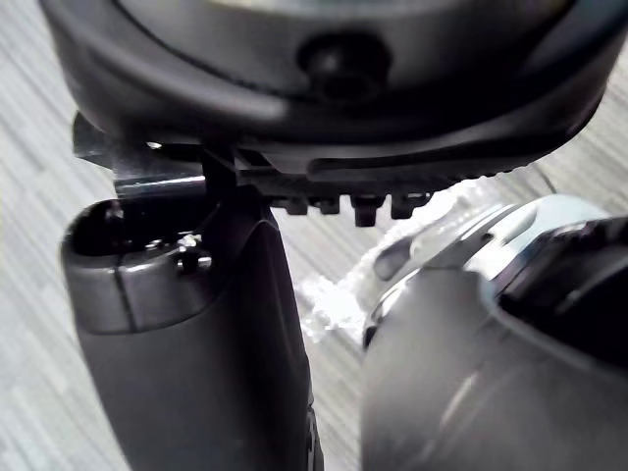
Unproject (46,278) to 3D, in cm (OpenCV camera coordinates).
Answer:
(-65.2, 9.0, 69.9)

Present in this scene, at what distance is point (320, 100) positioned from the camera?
0.154 ft

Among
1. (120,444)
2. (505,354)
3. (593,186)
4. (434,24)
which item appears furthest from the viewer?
(593,186)

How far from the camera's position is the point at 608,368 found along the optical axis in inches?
3.40

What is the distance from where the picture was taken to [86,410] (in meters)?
0.715

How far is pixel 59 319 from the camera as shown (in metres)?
0.704

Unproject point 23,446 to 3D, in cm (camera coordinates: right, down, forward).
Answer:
(-76.5, 53.1, 72.7)

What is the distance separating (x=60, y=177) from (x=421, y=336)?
86.9cm

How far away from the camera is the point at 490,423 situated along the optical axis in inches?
3.72

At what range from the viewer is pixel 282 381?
7.0cm

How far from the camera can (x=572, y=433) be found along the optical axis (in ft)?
0.256

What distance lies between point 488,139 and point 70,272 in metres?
0.075

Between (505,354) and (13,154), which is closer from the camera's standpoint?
(505,354)

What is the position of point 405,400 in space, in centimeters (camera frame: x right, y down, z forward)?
(3.6, 6.8, 12.6)

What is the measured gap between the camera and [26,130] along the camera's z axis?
0.679 m

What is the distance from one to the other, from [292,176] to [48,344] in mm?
953

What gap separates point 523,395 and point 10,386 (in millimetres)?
1092

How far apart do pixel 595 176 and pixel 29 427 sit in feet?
4.606

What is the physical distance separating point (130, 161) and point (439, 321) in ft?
0.482

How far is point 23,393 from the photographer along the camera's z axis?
2.350ft

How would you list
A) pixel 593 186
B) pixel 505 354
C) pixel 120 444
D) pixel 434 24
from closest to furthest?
pixel 434 24 → pixel 120 444 → pixel 505 354 → pixel 593 186

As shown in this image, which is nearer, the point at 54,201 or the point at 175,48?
the point at 175,48

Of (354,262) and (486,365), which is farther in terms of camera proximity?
(354,262)
